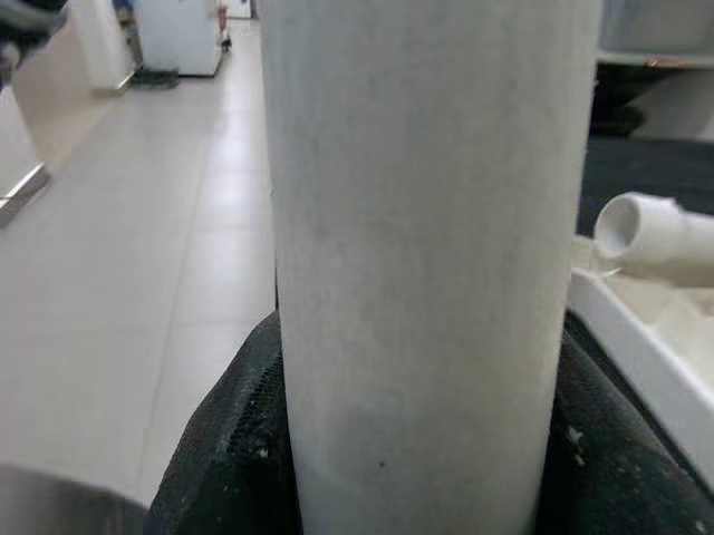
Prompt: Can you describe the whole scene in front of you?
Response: A smooth, pale grey-white cylinder fills the middle of the view, with dark textured gripper fingers on either side of its lower part. To the left, a light tiled floor runs back towards a white cabinet-like object. On the right there is a white-edged surface or tray with a white tubular piece on it.

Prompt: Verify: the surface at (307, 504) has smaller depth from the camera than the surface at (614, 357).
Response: Yes.

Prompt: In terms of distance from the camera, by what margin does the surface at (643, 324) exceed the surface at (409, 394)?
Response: Approximately 228 mm.

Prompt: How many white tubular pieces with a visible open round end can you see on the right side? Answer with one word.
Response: One

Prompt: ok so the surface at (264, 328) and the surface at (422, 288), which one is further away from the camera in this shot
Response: The surface at (264, 328).

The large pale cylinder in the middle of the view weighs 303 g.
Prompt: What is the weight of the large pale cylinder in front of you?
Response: The large pale cylinder weighs 303 g.

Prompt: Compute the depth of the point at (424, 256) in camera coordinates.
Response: Approximately 52 mm.

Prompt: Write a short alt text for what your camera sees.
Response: A pale cylinder stands upright in close-up between two dark gripper fingers, with a tiled floor behind it.

